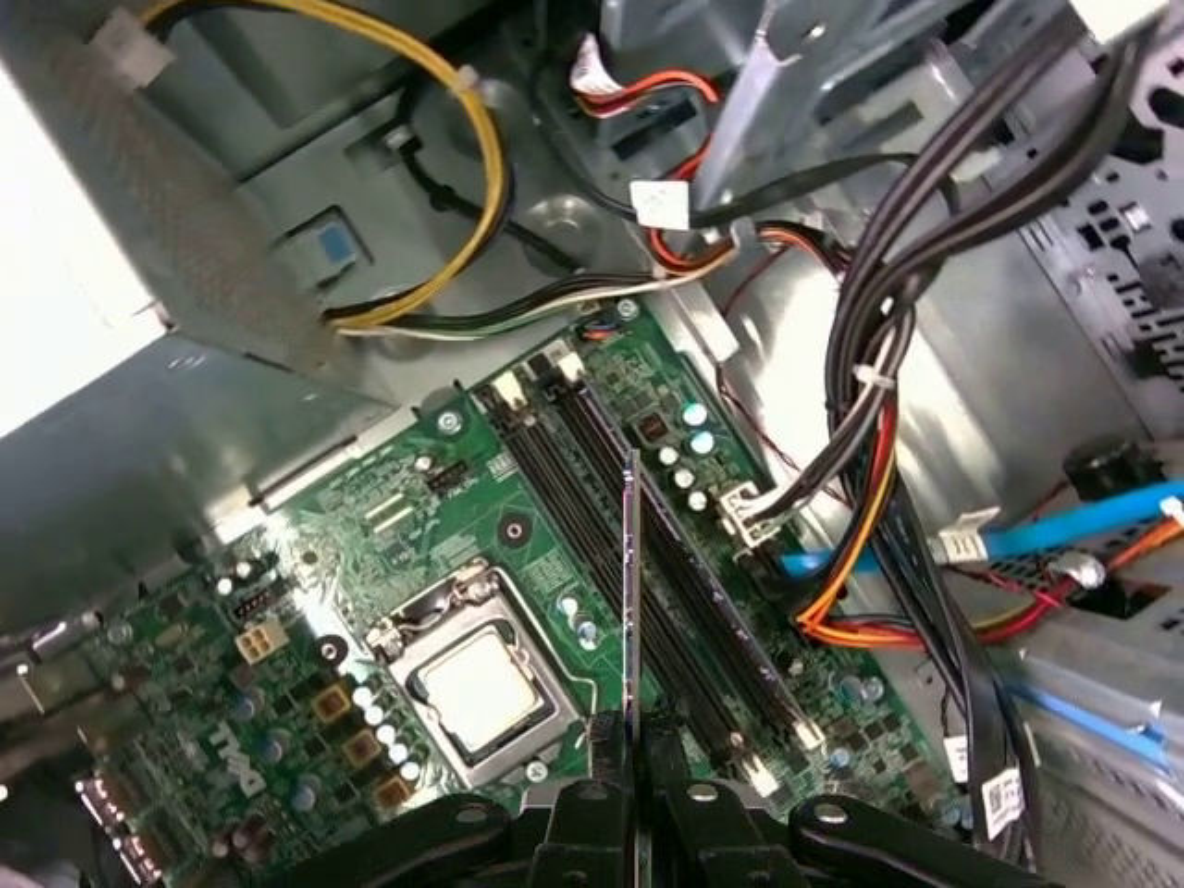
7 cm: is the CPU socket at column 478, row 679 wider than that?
No.
